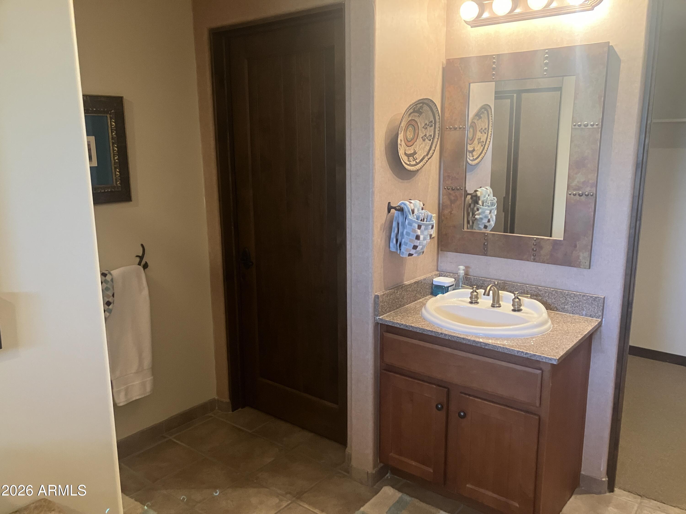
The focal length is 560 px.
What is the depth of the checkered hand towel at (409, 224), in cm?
245.6
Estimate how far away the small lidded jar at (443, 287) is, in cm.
280.4
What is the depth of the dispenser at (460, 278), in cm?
273.5
